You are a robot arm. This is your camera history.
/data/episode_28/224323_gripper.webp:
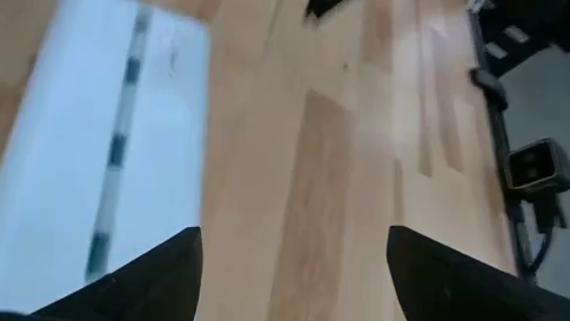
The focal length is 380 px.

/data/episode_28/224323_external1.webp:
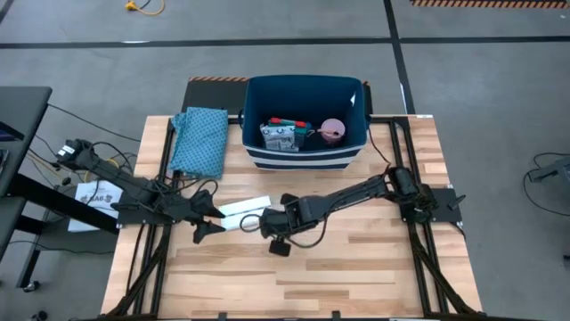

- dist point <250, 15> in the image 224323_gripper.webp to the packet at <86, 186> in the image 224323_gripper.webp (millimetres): 228
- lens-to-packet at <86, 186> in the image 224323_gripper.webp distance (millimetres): 159
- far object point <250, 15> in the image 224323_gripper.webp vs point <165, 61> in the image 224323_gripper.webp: point <250, 15> in the image 224323_gripper.webp
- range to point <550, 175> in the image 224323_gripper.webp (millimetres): 375
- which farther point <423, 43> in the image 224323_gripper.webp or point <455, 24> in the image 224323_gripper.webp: point <455, 24> in the image 224323_gripper.webp
